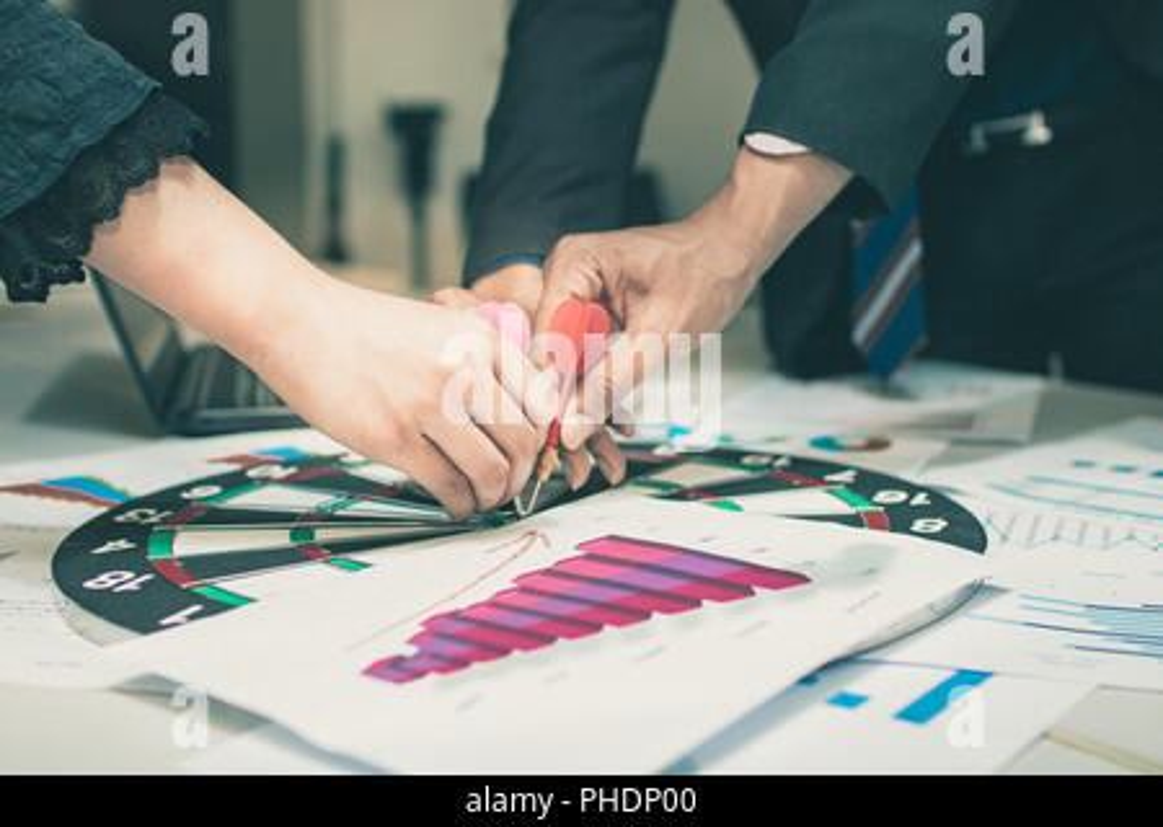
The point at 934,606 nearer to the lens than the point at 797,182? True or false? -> true
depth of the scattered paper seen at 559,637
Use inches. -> 25.3
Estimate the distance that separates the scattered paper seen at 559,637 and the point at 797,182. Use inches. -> 14.1
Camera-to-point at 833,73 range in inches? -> 34.8
